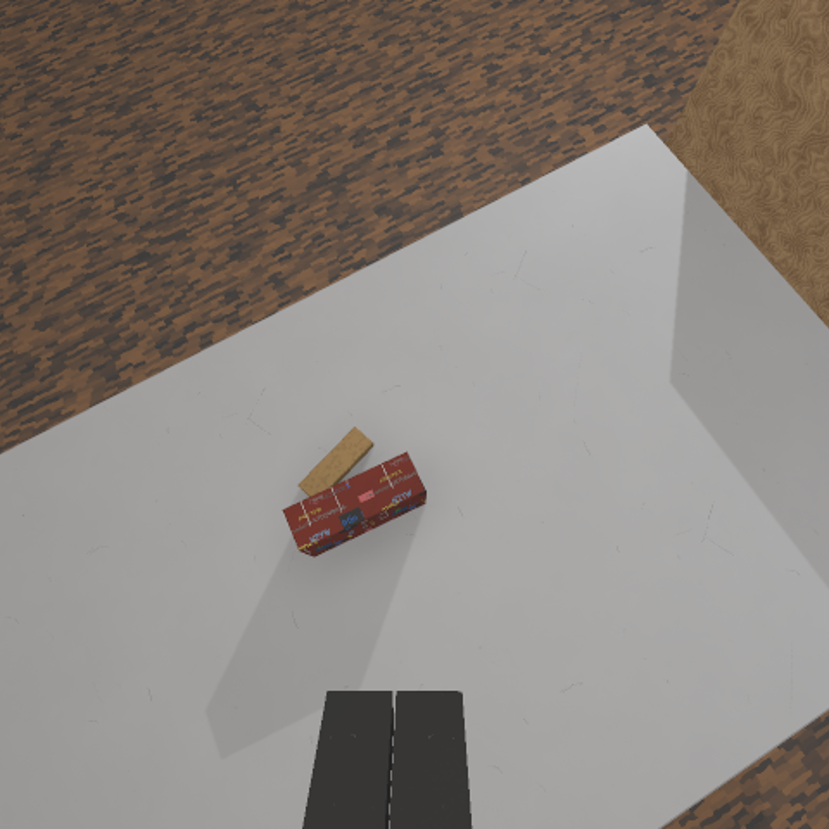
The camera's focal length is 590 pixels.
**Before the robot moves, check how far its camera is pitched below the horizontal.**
72°

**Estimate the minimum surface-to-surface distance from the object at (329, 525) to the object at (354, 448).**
0.5 centimeters

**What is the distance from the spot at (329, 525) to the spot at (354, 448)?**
8.7 centimeters

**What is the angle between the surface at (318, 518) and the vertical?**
90°

